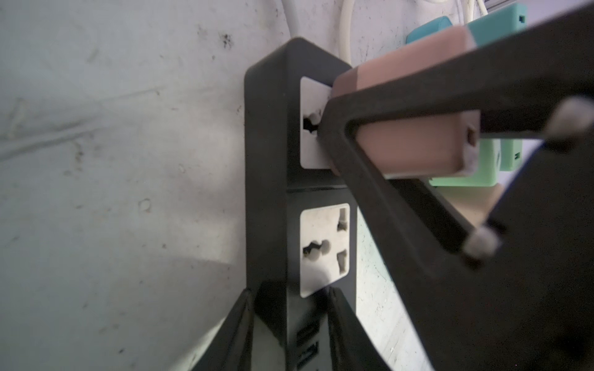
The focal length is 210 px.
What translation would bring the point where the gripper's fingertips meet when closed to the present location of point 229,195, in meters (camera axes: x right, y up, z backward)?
(-0.028, 0.045, -0.003)

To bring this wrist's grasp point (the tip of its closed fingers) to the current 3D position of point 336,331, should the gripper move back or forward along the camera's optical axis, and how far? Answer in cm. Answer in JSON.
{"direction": "back", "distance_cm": 1.8}

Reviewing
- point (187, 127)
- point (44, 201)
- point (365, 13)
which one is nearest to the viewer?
point (44, 201)

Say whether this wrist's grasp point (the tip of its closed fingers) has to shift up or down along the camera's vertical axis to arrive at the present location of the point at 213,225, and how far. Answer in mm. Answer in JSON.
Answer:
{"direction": "up", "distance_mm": 33}

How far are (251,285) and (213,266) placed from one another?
0.020 m

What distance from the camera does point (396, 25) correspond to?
0.639ft

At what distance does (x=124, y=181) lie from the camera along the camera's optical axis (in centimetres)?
7.2

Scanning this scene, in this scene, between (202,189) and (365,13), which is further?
(365,13)

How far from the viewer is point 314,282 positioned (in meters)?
0.091

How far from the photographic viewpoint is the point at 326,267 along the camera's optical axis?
0.096 metres

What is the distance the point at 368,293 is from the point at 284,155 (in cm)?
15.6

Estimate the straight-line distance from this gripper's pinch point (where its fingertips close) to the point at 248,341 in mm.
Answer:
22

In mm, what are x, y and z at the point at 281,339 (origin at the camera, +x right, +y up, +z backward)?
(-4, -59, -84)

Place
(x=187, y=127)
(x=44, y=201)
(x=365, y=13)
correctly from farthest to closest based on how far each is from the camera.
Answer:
(x=365, y=13), (x=187, y=127), (x=44, y=201)

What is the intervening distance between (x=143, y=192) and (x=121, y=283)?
0.100 feet

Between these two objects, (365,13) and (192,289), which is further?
(365,13)

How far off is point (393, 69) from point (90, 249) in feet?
0.368

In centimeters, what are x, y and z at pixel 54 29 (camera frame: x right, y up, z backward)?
(-6.9, 4.2, -6.0)

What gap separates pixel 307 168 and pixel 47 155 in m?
0.082

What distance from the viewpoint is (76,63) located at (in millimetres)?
63

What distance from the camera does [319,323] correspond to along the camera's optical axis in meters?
0.093

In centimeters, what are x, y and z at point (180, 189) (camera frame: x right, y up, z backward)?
(-4.5, -0.3, -8.4)

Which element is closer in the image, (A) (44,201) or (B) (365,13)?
(A) (44,201)

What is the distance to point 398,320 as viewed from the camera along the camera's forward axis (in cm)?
22.4

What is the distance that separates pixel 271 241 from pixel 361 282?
120 millimetres

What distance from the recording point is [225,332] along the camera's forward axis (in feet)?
0.226

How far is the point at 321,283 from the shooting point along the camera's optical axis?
9.3 centimetres
